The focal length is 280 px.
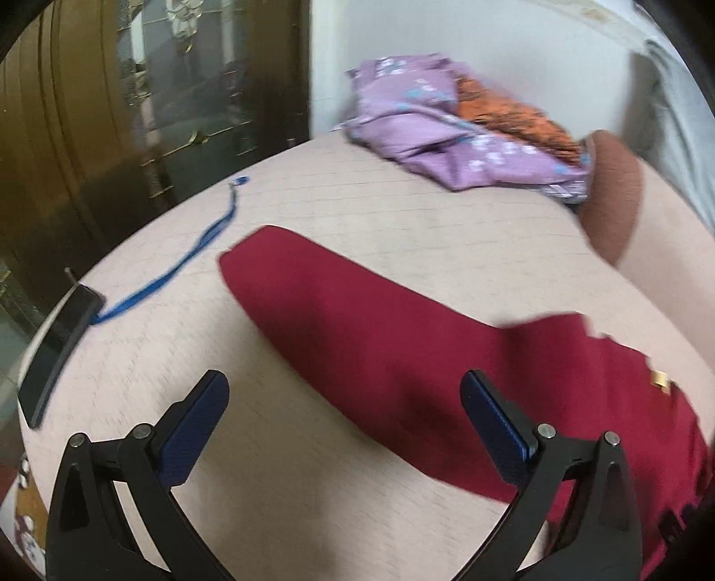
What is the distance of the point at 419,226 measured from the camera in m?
0.287

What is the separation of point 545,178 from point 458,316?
1.110 feet

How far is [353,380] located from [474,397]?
0.278ft

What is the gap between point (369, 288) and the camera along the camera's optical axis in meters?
0.213

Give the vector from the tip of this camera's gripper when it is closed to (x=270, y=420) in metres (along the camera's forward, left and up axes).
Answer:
(0.014, 0.043, -0.040)

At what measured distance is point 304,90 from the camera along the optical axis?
0.700m

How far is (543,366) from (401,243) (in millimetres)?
174

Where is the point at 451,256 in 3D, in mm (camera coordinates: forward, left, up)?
(257, -106, 35)

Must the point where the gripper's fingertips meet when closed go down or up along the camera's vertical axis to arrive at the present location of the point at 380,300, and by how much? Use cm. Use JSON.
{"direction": "up", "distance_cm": 2.9}

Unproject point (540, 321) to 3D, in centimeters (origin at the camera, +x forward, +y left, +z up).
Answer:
(15.5, -13.5, -2.0)

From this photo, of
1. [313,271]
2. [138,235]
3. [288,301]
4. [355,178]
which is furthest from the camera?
[355,178]

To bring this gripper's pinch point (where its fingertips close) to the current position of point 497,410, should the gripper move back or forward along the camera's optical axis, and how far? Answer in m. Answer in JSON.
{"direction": "back", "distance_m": 0.054}

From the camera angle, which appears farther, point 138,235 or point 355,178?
point 355,178

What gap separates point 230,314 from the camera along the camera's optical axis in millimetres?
194

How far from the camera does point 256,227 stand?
0.271m

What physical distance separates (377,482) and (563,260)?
33.7cm

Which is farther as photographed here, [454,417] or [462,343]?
[462,343]

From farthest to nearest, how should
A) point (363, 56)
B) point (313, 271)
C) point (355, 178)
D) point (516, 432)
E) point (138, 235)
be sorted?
point (363, 56)
point (355, 178)
point (138, 235)
point (313, 271)
point (516, 432)

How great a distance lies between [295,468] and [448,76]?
2.360 ft

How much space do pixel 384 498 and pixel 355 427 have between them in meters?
0.047

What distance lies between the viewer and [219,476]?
11.7 cm

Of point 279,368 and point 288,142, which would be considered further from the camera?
point 288,142

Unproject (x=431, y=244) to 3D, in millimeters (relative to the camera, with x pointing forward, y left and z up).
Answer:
(268, -89, 49)

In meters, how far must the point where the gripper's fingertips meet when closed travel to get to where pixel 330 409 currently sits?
0.042

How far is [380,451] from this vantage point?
0.137m

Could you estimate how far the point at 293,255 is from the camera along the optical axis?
225 mm

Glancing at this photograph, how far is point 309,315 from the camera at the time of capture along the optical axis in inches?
7.56
